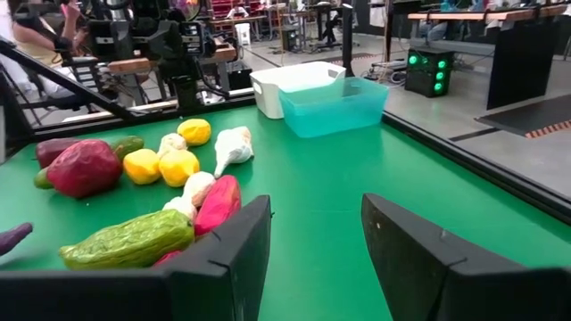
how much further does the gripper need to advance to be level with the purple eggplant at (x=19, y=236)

171 millimeters in the pointing direction.

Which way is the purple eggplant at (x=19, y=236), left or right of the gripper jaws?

My answer: left.

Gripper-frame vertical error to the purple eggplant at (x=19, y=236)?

The gripper should go 137 millimeters down.

